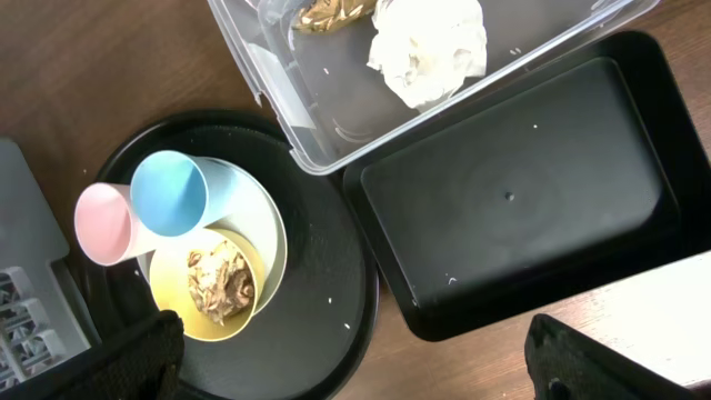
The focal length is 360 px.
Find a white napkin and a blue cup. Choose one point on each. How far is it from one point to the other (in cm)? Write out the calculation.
White napkin: pixel (428, 50), depth ≈ 31.1 cm
Blue cup: pixel (168, 195), depth ≈ 33.8 cm
Offset in the image plane ≈ 27.0 cm
Depth offset = 33.8 − 31.1 = 2.7 cm
Distance = √(offset in the image plane² + depth offset²) = √(27.0² + 2.7²) = 27.1 cm
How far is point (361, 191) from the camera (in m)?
0.37
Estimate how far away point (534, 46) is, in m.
0.32
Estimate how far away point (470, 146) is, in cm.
34.7
